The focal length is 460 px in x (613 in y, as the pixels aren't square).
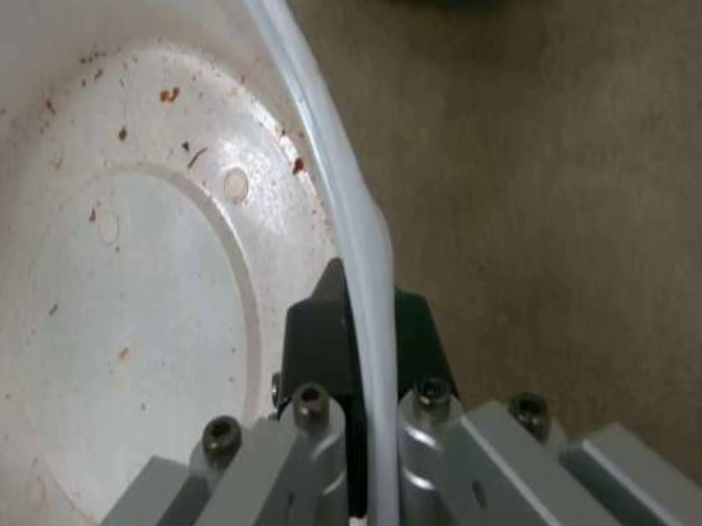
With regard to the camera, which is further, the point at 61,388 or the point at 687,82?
the point at 687,82

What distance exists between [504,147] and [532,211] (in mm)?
82

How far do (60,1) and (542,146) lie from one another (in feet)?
2.180

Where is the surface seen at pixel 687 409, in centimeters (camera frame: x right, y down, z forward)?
(45.2, 14.8, 66.7)

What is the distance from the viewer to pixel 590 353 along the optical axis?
27.58 inches

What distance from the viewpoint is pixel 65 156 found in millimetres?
183

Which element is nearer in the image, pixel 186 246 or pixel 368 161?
pixel 186 246

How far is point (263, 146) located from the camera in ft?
0.558

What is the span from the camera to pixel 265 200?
0.171m

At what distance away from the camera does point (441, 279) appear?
759 mm

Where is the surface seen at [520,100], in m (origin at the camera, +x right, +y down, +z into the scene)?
(0.247, -0.179, 0.700)

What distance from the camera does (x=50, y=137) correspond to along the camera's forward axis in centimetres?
18.3

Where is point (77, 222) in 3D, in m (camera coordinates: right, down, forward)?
(-0.114, -0.013, 0.184)

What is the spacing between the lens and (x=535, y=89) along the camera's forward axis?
27.30 inches

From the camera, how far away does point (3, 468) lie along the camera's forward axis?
18.3 centimetres

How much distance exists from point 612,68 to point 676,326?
0.906ft

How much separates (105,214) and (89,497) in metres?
0.086

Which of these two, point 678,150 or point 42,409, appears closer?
point 42,409

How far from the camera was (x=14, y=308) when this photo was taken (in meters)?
0.187

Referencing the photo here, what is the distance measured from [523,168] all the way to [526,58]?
0.393ft

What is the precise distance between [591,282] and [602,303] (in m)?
0.025
